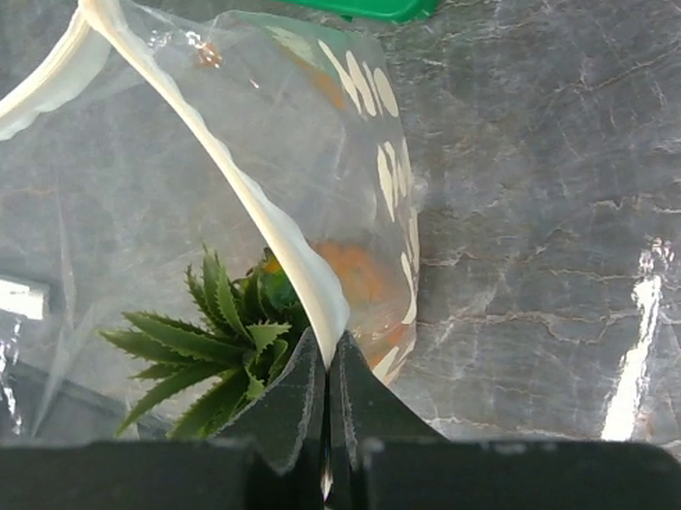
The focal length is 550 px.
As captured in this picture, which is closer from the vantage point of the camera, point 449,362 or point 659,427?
point 659,427

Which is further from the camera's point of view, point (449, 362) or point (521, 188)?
point (449, 362)

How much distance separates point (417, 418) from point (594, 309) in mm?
259

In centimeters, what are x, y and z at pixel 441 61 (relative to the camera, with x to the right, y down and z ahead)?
(6.1, -11.7, 33.3)

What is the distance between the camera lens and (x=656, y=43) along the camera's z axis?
0.928ft

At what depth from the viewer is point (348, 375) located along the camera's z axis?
0.107 metres

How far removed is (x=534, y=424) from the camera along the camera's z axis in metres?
0.330

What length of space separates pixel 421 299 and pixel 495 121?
119 millimetres

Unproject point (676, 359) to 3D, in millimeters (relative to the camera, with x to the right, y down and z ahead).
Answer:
(183, 57, 293)

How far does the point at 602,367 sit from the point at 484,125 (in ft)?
0.514

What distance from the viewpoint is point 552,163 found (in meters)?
0.311

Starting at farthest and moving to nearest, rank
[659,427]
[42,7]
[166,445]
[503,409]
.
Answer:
[42,7]
[503,409]
[659,427]
[166,445]

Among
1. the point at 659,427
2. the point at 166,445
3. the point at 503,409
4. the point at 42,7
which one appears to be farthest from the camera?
the point at 42,7

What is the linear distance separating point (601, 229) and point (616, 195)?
0.020 m

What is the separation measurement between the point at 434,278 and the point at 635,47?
169mm

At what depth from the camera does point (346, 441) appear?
0.077 meters

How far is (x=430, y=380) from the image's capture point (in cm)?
35.8

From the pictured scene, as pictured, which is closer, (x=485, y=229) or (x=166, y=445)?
(x=166, y=445)

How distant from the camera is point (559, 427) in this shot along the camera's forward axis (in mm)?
324

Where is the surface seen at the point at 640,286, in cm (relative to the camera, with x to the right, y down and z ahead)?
(16.5, 1.8, 29.8)

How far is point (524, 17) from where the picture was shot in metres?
0.310

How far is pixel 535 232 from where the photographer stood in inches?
12.56

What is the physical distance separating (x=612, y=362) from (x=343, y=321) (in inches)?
9.28
